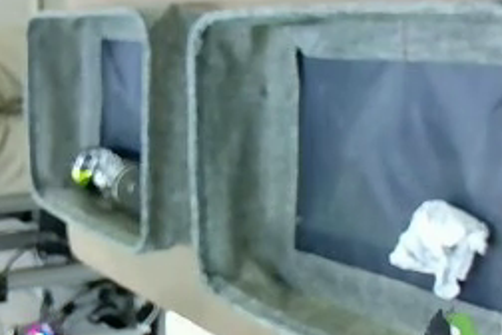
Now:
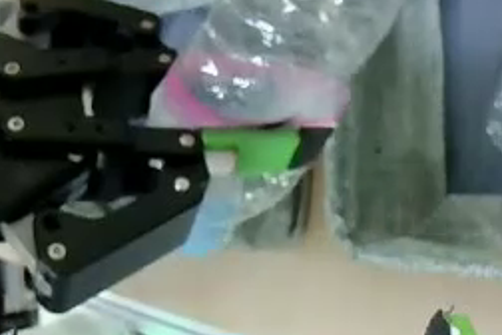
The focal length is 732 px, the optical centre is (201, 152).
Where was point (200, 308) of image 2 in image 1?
out of view
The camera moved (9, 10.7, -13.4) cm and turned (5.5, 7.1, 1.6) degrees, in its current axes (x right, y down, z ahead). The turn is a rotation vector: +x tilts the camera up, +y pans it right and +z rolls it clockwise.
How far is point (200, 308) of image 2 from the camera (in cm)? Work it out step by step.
Same point in image 1: out of view, so can't triangulate
Depth by eye ≈ 64.0 cm
